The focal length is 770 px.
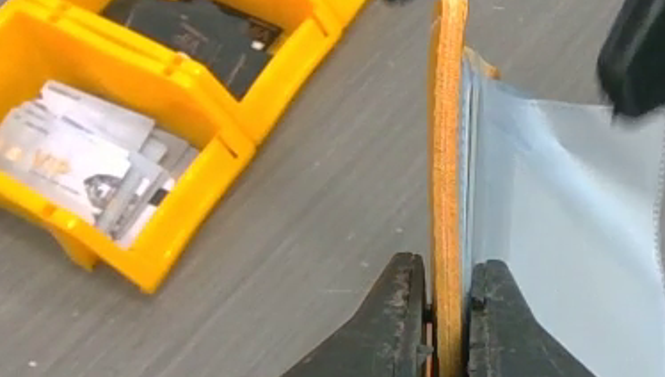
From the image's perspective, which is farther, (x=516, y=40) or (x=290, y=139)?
(x=516, y=40)

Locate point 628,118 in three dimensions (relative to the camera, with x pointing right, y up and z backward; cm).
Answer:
(4.7, 1.1, -11.7)

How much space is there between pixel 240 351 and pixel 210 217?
0.319 feet

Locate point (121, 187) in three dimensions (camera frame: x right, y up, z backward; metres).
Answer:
(-0.132, 0.001, -0.518)

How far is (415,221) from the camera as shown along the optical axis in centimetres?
53.4

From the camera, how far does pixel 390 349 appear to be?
9.6 cm

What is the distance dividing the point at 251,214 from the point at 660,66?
1.449ft

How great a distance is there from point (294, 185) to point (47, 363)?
18.9 cm

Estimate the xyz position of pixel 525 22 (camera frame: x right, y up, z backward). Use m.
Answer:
(0.161, 0.139, -0.623)

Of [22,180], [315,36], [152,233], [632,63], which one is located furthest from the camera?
[315,36]

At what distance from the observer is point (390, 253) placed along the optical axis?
1.714ft

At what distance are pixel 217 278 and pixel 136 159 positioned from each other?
0.310 feet

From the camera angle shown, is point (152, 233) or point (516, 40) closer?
point (152, 233)

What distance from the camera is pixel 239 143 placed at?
0.522 m

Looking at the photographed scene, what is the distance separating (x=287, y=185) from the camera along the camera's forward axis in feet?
1.807

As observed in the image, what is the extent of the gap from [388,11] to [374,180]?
0.160 metres

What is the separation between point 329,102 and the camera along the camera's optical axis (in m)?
0.586

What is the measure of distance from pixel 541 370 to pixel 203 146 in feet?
1.565

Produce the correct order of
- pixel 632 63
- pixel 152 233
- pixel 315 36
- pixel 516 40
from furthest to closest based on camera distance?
pixel 516 40 > pixel 315 36 > pixel 152 233 > pixel 632 63

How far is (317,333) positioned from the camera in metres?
0.497

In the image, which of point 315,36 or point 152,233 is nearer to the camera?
point 152,233

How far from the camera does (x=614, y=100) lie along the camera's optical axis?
0.116 m

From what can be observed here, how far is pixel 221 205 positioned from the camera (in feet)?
1.788
